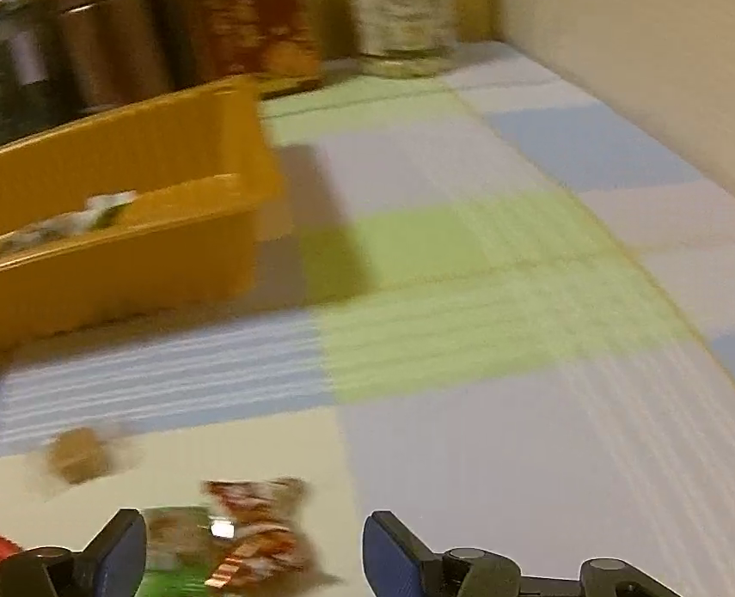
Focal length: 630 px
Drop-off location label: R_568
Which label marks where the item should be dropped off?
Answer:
The drop-off location label is R_568.
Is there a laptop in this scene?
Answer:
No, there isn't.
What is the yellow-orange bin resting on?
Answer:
The bin is on the pastel checked cloth.
Let me know the depth of the point at <174, 550>. Use centimeters.
Answer:
around 19.4 centimetres
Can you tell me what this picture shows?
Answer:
A robot gripper reaches toward small wrapped items on a pastel checked cloth, with a yellow-orange bin and some containers farther back.
